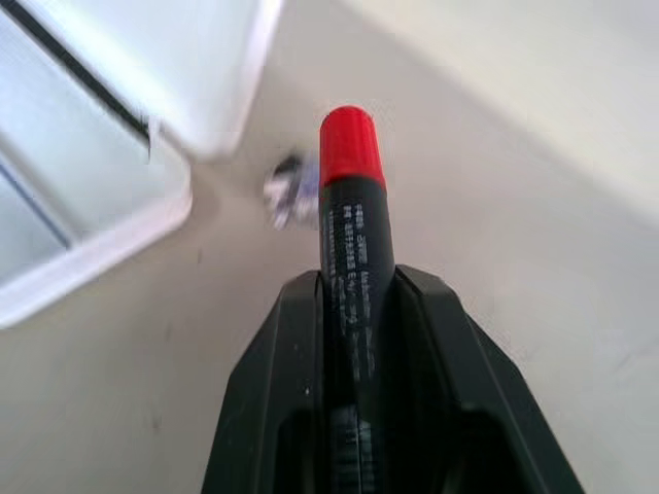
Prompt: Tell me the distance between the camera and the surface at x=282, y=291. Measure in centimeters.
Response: 7.7 centimeters

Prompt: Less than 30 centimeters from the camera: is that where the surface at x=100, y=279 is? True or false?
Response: true

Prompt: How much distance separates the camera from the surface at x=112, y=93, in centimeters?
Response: 16.5 centimeters

